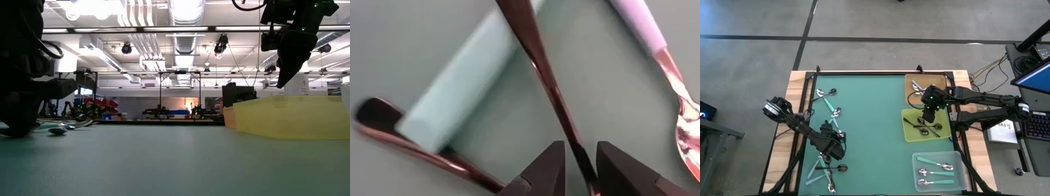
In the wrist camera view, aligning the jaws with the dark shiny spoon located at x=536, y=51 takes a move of 1.8 cm to the left and 3.8 cm up.
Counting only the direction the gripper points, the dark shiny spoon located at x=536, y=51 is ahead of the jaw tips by 1.3 cm.
